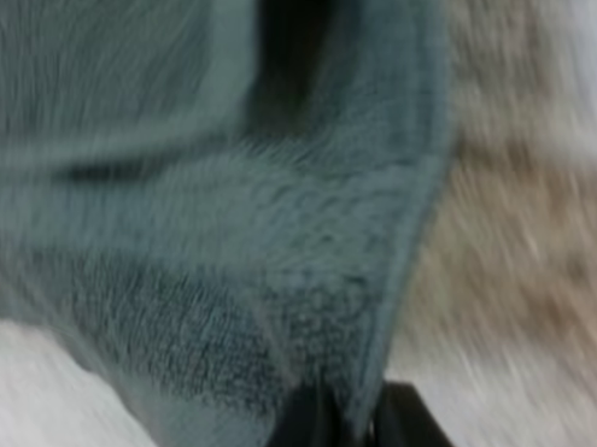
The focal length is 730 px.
From the lens, the spot at (591,343) is about 16.1 centimeters away.
The 3D distance between the spot at (435,69) and the spot at (526,172) comes to 3.0 centimeters.
Given the spot at (435,69) and the spot at (496,103), the farther one from the lens is the spot at (496,103).
For the spot at (526,172) versus the spot at (419,365), closer to the camera is the spot at (526,172).
The spot at (91,58) appears at a camera distance of 16.0 centimeters.
